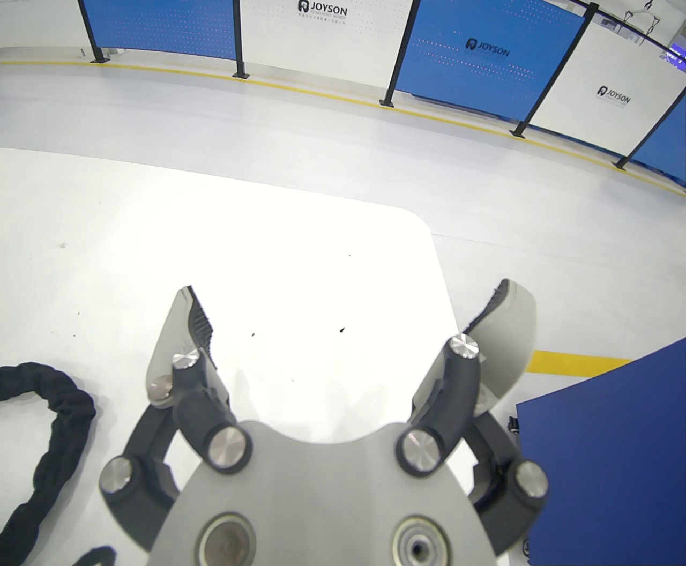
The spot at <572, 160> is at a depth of 2.442 meters.
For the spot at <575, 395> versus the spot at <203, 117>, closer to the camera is the spot at <575, 395>.
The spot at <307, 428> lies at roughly 0.211 meters from the camera.
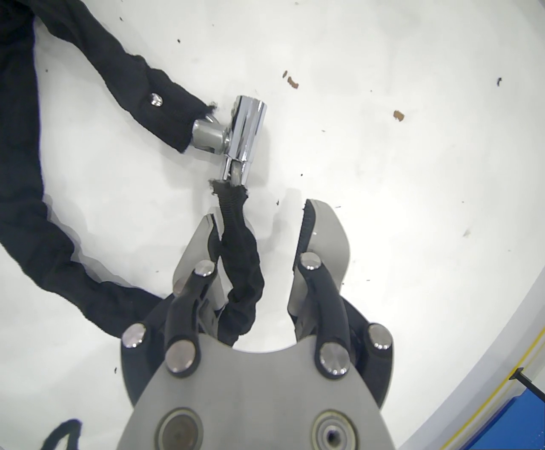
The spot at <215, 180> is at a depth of 0.120 meters.
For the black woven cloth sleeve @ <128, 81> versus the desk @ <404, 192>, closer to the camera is the black woven cloth sleeve.
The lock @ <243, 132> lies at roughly 0.114 meters from the camera.
